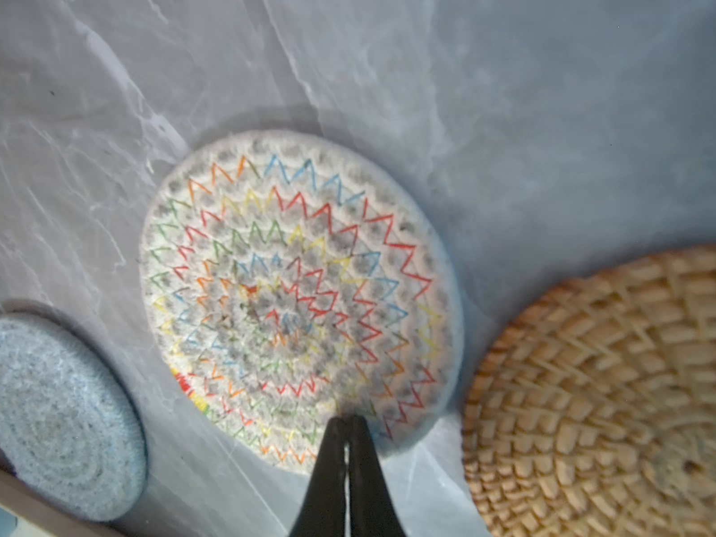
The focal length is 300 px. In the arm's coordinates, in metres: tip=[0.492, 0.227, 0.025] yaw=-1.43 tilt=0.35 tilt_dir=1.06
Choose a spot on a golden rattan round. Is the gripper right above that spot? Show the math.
Golden rattan round: at (628, 412)
Spot straight below the gripper: (355, 413)
Error right in the image ≈ 0.071 m
Error up in the image ≈ 0.019 m
Image right, in the arm's axes = (cos(yaw), sin(yaw)) = (cos(-1.43), sin(-1.43)) = (0.140, -0.990)
Image up, in the arm's axes = (-sin(yaw), cos(yaw)) = (0.990, 0.140)
Move = error right * image right + error up * image up = 0.071 * (0.140, -0.990) + 0.019 * (0.990, 0.140) = (0.029, -0.068) m
Goal = tip + move = (0.492, 0.227) + (0.029, -0.068) = (0.521, 0.159) m
Length of the move = sqrt(0.029^2 + (-0.068)^2) = 0.074 m
Lined up (within 0.02 m)? 0.074 >= 0.02, so no
